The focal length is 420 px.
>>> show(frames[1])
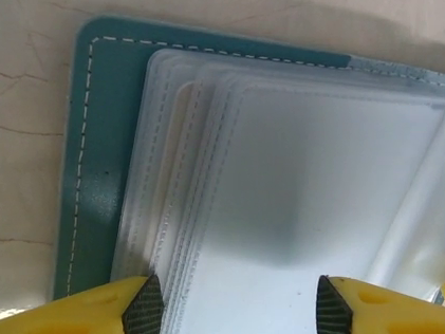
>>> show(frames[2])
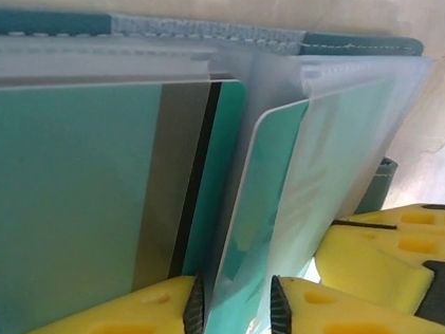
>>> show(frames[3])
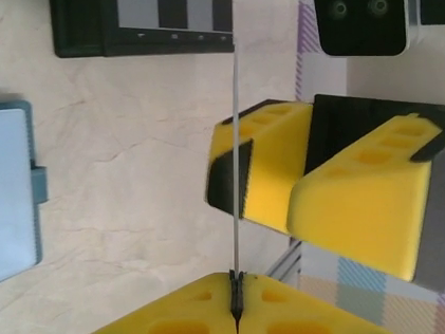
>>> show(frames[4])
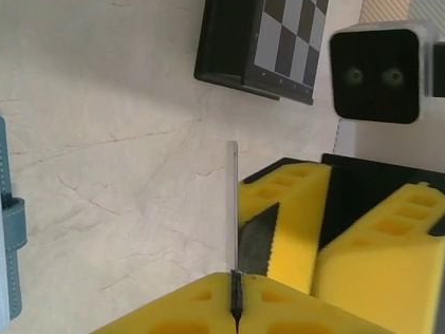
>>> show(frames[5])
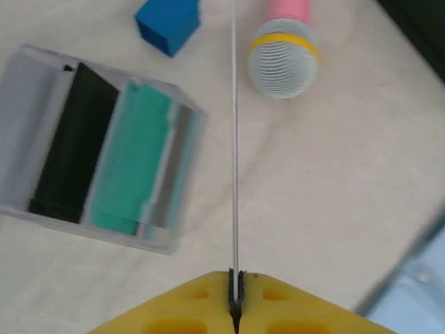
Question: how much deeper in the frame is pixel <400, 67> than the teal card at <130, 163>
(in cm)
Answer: 6.2 cm.

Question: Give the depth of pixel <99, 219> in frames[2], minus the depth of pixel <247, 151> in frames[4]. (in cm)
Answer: -36.3 cm.

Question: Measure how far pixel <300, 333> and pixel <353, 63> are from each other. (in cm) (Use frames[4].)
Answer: 13.9 cm.

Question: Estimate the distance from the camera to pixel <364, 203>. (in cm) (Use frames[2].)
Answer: 14.1 cm.

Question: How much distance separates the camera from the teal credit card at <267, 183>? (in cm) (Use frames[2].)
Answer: 8.5 cm.

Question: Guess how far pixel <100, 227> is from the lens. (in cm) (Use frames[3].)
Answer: 32.4 cm.

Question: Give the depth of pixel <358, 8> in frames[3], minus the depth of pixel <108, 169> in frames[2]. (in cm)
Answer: 10.1 cm.

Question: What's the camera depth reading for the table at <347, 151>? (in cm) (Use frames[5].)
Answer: 30.7 cm.

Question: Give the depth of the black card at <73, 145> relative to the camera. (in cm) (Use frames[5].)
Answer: 24.9 cm.

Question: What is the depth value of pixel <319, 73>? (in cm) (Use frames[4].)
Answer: 59.7 cm.

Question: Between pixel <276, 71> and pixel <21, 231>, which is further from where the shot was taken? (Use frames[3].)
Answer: Pixel <276, 71>.

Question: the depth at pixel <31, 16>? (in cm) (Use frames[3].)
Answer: 24.7 cm.

